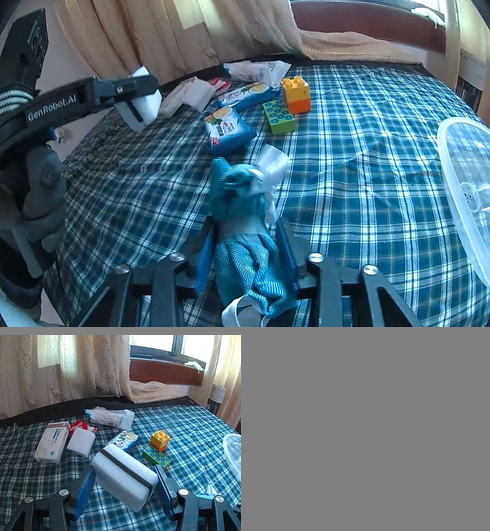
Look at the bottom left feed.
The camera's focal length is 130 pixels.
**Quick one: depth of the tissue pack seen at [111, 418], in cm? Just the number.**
33.9

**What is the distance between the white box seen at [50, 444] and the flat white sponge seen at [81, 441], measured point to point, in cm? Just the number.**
7.4

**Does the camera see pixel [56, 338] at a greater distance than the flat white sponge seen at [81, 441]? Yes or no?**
yes

